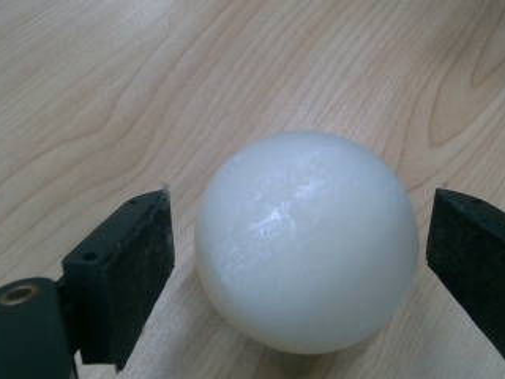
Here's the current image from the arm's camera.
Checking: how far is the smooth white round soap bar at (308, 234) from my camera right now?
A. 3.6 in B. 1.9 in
A. 3.6 in
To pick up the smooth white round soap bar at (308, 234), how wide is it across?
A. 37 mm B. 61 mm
B. 61 mm
